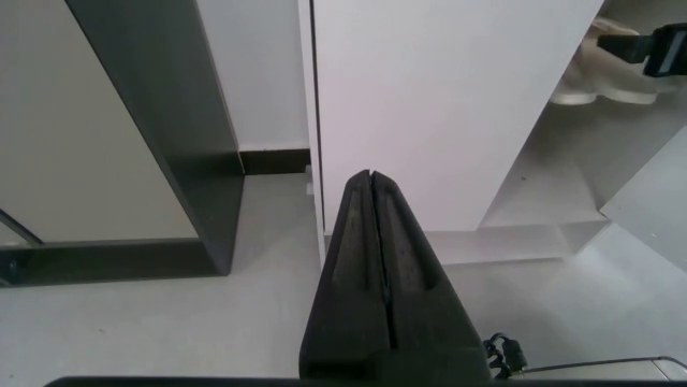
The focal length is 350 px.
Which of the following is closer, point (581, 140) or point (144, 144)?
point (144, 144)

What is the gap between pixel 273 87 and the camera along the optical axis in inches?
28.44

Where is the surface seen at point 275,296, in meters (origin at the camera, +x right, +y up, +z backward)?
(-0.134, -0.192, -0.703)

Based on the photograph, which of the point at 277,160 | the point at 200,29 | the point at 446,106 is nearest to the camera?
the point at 446,106

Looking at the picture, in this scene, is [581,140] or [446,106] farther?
[581,140]

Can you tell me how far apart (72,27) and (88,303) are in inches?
22.34

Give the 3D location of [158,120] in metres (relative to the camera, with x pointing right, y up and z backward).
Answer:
(-0.240, 0.104, -0.456)

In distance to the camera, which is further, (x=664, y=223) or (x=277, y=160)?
(x=277, y=160)

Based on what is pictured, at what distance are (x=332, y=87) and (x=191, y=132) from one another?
283 millimetres

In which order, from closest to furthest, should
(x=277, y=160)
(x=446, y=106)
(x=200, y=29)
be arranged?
(x=446, y=106)
(x=200, y=29)
(x=277, y=160)

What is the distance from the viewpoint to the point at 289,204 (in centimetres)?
83.2

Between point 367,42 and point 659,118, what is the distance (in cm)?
47.3

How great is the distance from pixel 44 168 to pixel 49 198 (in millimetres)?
68

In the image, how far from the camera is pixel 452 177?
52.2 cm

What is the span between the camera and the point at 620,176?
588mm

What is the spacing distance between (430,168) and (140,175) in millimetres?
410

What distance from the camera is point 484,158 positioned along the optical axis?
19.35 inches

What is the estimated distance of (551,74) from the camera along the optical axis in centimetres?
38.9

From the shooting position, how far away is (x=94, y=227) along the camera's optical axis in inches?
22.18

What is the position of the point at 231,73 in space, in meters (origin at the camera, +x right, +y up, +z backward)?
(-0.219, 0.250, -0.691)

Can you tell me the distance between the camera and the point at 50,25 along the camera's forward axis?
0.327 meters

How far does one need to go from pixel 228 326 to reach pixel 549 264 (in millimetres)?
672

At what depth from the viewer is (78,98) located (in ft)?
1.266
